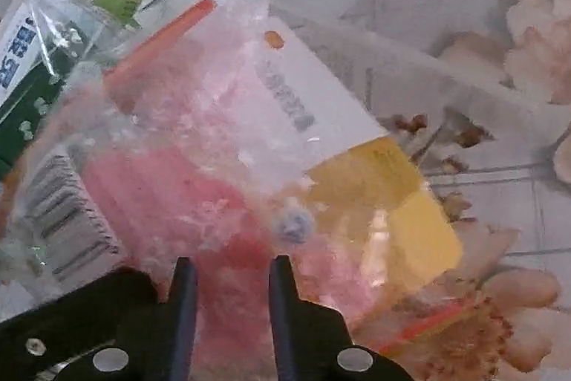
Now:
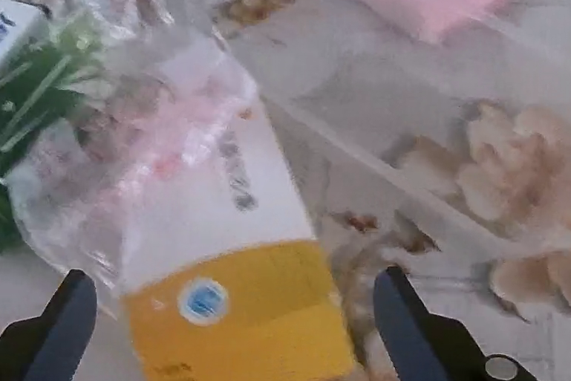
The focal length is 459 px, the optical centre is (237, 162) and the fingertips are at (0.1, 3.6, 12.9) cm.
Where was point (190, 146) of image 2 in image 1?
[234, 83]
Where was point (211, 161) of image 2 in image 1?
[258, 92]
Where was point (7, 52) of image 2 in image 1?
[47, 32]
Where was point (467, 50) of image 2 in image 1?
out of view
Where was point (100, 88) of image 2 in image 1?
[138, 45]
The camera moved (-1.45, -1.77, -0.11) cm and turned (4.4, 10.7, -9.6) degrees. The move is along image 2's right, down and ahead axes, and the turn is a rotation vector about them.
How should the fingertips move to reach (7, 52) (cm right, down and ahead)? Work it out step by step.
Match in image 1: (47, 32)
Lens distortion: too large to triangulate
Depth by eye ≈ 24.0 cm
Right of the camera ≈ -13.5 cm
Down from the camera ≈ -6.5 cm
Offset = (right, down, depth) − fingertips = (-13.5, -6.5, 24.0) − (0.1, 3.6, 12.9) = (-13.6, -10.1, 11.1) cm
Is that point where the fingertips would close? no
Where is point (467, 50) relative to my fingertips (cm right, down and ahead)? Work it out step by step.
Match in image 1: out of view, so can't triangulate
Depth by eye ≈ 23.7 cm
Right of the camera ≈ 13.4 cm
Down from the camera ≈ -6.5 cm
Offset = (right, down, depth) − fingertips = (13.4, -6.5, 23.7) − (0.1, 3.6, 12.9) = (13.3, -10.1, 10.8) cm
Is that point where the fingertips would close? no
